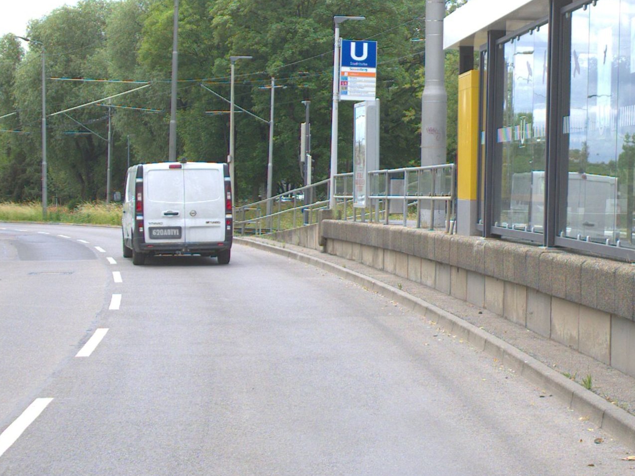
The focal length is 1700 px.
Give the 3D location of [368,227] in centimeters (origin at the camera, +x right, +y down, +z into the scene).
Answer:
(90, -18, 2992)

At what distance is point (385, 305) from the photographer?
70.9 feet

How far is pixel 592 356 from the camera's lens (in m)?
14.0

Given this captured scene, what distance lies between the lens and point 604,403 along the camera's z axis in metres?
11.2

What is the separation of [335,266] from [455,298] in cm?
970

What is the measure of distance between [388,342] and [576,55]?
3.44 m

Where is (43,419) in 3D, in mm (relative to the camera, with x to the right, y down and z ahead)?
(-1817, 1194, 11369)

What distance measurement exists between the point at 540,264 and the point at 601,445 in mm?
5847

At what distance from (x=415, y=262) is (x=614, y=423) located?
587 inches

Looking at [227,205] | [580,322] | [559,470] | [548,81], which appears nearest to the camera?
[559,470]

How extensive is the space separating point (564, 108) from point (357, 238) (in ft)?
51.0

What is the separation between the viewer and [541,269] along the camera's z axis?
1578 centimetres

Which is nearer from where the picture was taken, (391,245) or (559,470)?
(559,470)

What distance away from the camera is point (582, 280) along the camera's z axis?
13.9 metres

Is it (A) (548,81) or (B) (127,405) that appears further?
(A) (548,81)

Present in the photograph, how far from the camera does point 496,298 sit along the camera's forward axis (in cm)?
1890

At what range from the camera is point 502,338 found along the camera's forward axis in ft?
52.2

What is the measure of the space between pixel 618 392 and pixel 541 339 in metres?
3.99

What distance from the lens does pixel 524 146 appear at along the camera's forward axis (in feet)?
60.1

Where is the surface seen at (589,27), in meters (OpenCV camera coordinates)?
(2.45, -1.88, 15.24)

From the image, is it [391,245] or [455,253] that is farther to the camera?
[391,245]

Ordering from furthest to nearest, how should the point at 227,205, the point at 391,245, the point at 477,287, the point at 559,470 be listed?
the point at 227,205 > the point at 391,245 > the point at 477,287 > the point at 559,470

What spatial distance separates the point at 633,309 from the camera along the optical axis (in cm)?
1198
